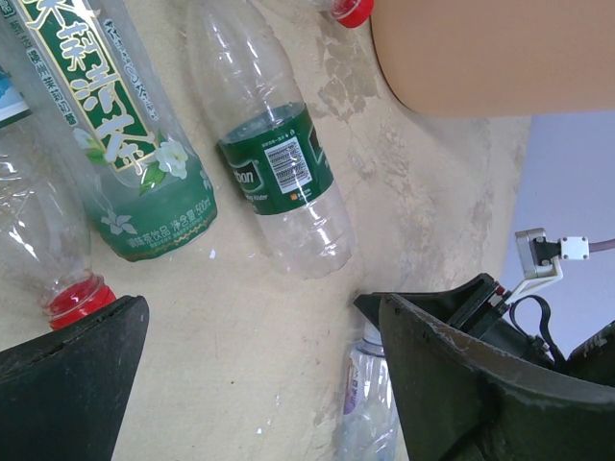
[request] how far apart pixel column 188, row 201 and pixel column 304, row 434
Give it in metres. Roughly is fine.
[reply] 0.29 metres
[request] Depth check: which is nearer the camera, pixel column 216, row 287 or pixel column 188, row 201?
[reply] Pixel column 188, row 201
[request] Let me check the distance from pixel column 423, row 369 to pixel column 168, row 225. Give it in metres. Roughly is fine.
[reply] 0.14 metres
